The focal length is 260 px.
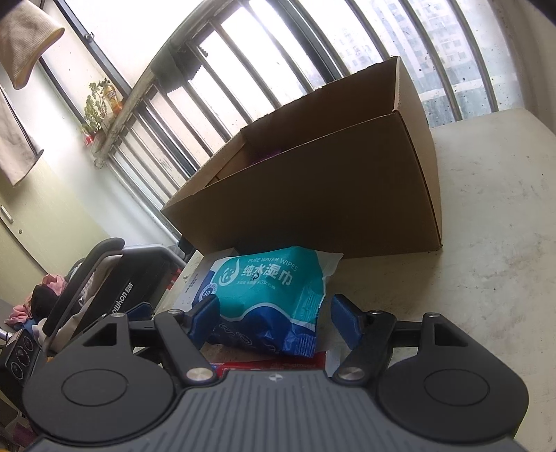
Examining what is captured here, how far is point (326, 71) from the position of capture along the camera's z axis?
0.640 meters

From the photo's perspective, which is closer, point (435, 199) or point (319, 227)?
point (435, 199)

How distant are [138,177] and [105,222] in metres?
0.342

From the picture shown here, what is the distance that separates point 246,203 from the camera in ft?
0.750

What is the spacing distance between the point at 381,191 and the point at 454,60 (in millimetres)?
673

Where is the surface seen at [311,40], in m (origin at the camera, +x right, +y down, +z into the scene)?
(0.097, -0.583, 0.596)

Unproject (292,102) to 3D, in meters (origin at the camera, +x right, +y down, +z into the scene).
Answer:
(0.020, -0.200, 0.343)

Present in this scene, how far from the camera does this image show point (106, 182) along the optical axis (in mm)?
1349

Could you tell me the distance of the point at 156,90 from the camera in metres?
0.838

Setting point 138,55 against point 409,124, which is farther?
point 138,55

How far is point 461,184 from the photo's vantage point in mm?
198

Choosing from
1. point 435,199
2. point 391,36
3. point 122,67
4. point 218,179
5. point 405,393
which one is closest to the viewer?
point 405,393

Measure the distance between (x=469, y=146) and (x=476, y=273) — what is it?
175 millimetres

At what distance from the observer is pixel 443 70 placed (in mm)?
479

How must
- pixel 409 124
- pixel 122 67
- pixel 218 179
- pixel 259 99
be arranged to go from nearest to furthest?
1. pixel 409 124
2. pixel 218 179
3. pixel 259 99
4. pixel 122 67

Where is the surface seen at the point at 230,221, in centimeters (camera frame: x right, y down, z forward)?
(-4.8, -1.8, 25.8)

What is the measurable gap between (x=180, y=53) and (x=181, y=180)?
0.633 m

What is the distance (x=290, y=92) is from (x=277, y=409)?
0.834 metres

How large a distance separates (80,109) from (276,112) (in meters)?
1.577

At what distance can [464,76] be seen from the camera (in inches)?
18.51

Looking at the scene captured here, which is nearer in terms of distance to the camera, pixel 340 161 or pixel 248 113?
pixel 340 161

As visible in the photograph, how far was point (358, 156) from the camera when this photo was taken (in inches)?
5.94

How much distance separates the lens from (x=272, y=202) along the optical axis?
8.41 inches
